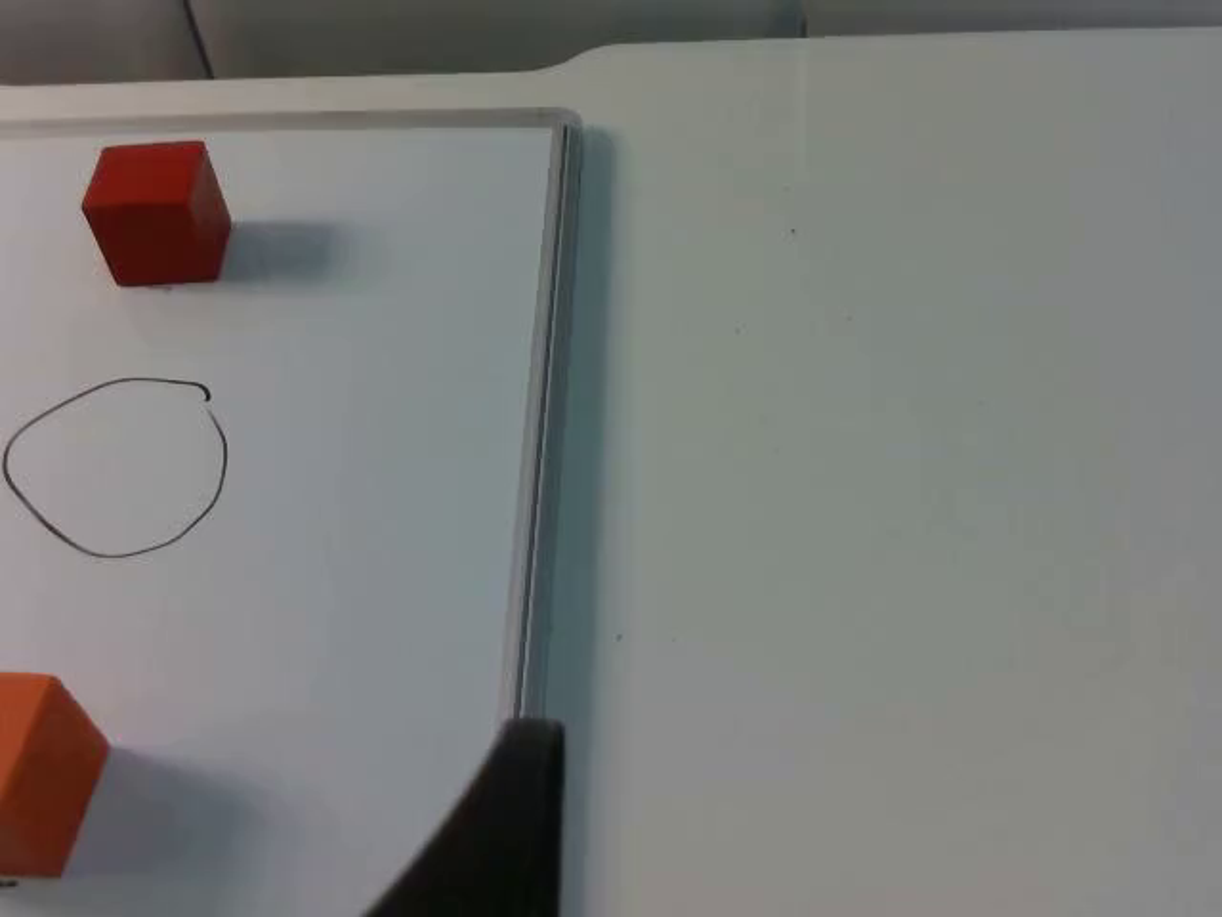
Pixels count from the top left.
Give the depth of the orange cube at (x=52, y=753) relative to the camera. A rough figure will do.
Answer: 38 cm
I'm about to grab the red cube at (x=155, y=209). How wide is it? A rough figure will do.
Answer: 7 cm
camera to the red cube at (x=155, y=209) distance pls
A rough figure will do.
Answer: 54 cm
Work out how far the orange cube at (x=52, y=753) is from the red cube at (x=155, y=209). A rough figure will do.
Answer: 27 cm
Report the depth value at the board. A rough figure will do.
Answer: 51 cm
